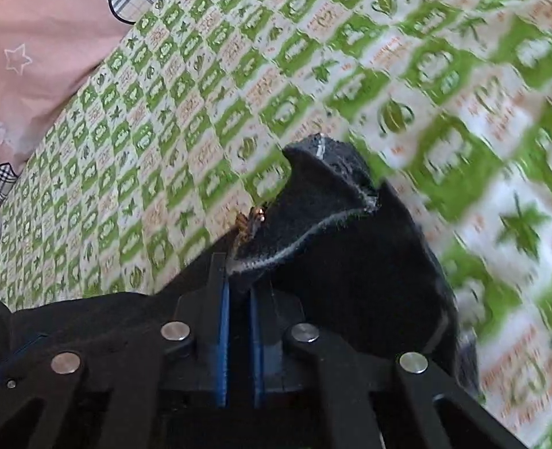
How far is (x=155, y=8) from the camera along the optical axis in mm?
467

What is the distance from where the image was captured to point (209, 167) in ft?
0.97

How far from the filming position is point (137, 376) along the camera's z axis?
0.07 m

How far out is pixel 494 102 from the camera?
14.3cm

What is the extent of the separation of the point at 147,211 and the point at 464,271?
30.5 cm

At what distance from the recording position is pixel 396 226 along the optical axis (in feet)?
0.51

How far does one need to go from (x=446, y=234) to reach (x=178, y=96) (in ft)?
1.18

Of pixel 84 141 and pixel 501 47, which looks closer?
pixel 501 47

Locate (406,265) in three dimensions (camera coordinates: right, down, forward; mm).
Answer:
(57, 19, 148)

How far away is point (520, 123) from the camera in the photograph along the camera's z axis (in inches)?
5.25

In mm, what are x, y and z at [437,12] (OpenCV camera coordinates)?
(119, -140, 195)

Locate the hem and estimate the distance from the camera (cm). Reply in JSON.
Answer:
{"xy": [313, 212], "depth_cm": 13.5}

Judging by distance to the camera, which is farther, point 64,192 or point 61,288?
point 64,192

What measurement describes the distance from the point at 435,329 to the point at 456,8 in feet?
0.66

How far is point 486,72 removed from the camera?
0.15m

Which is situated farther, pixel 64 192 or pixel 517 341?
pixel 64 192

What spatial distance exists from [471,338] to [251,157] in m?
0.20

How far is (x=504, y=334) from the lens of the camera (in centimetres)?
11.7
